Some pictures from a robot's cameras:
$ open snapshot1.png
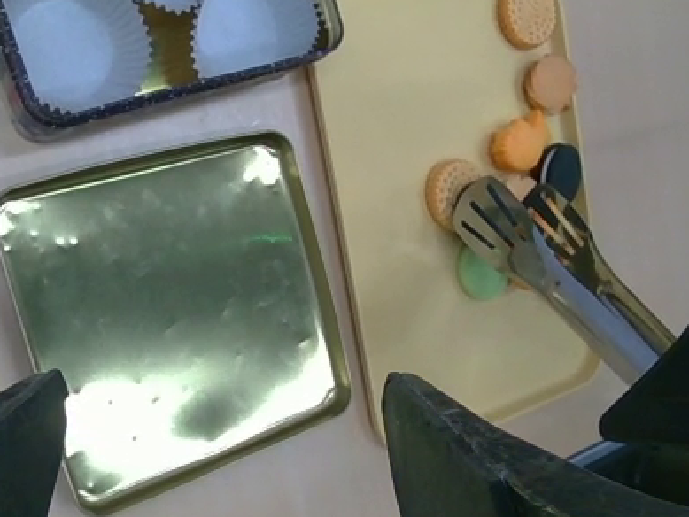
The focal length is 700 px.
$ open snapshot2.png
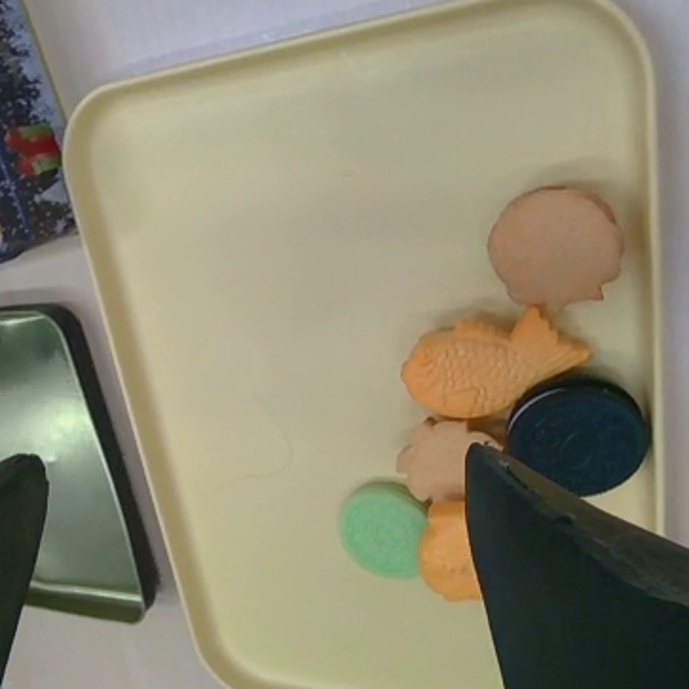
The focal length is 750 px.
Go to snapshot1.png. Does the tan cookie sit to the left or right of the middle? right
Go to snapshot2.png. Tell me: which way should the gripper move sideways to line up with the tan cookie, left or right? right
